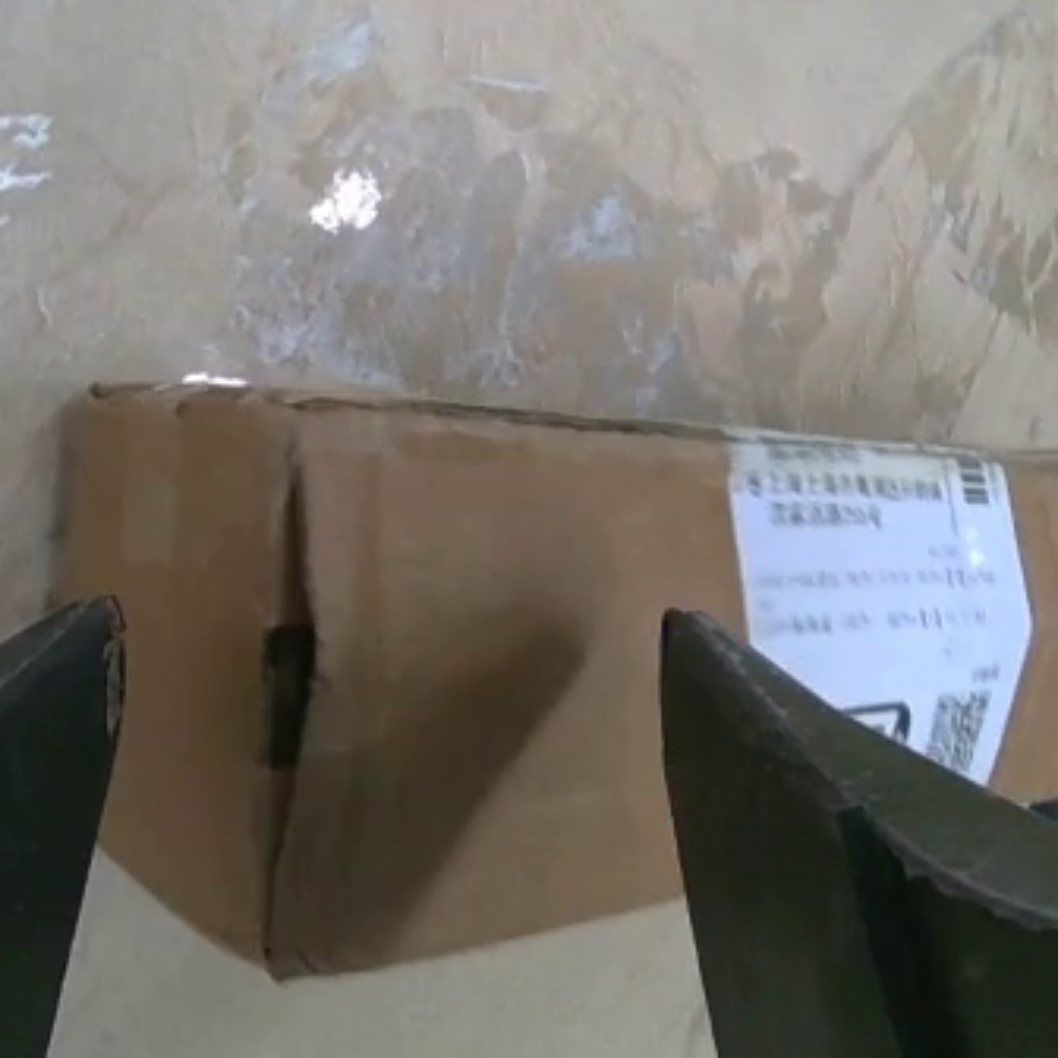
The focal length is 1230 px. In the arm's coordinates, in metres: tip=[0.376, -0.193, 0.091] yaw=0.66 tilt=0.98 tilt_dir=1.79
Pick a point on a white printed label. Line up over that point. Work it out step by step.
White printed label: pixel (886, 593)
Going straight down, the gripper lands at: (386, 631)
Offset right in the picture ≈ 0.095 m
Offset up in the picture ≈ -0.002 m
Picture right, in the arm's axes = (cos(yaw), sin(yaw)) = (cos(0.66), sin(0.66)) = (0.790, 0.613)
Picture up, in the arm's axes = (-sin(yaw), cos(yaw)) = (-0.613, 0.790)
Move = offset right × picture right + offset up × picture up = 0.095 × (0.790, 0.613) + (-0.002) × (-0.613, 0.790) = (0.076, 0.057) m
Target = tip + move = (0.376, -0.193) + (0.076, 0.057) = (0.452, -0.136) m
Distance to move = √(0.076² + 0.057²) = 0.095 m
Lined up before moving (within 0.02 m)? 0.095 ≥ 0.02, so no
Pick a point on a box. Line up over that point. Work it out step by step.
Box: pixel (388, 741)
Going straight down, the gripper lands at: (386, 631)
Offset right in the picture ≈ 0.000 m
Offset up in the picture ≈ -0.013 m
Picture right, in the arm's axes = (cos(yaw), sin(yaw)) = (cos(0.66), sin(0.66)) = (0.790, 0.613)
Picture up, in the arm's axes = (-sin(yaw), cos(yaw)) = (-0.613, 0.790)
Move = offset right × picture right + offset up × picture up = 0.000 × (0.790, 0.613) + (-0.013) × (-0.613, 0.790) = (0.008, -0.010) m
Target = tip + move = (0.376, -0.193) + (0.008, -0.010) = (0.384, -0.203) m
Distance to move = √(0.008² + (-0.010)²) = 0.013 m
Lined up before moving (within 0.02 m)? 0.013 < 0.02, so yes
